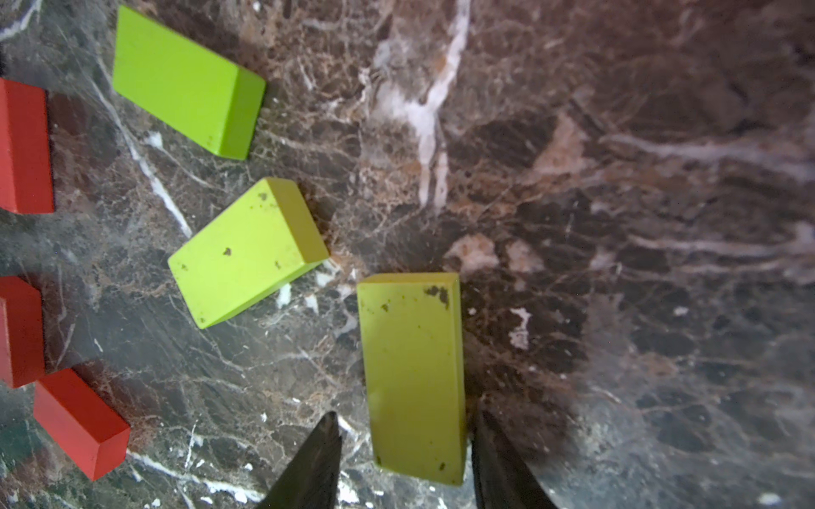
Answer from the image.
- If the image were displayed upside down on a monitor, which of the lime green block located at (185, 83) or the red block located at (89, 430) would a viewer see further down the screen?
(a) the lime green block
(b) the red block
- (a) the lime green block
- Rebuilding this photo as paper cutout layers, should the lime green block located at (185, 83) be placed behind the red block located at (89, 430)?
(a) yes
(b) no
- (b) no
- Suppose you skip the lime green block located at (185, 83) except when it is farther from the camera than the red block located at (89, 430). Do you skip the lime green block located at (185, 83)?
(a) no
(b) yes
- (b) yes
- Turn the image upside down: which of the lime green block located at (185, 83) or the red block located at (89, 430) would now appear lower?
(a) the lime green block
(b) the red block
- (a) the lime green block
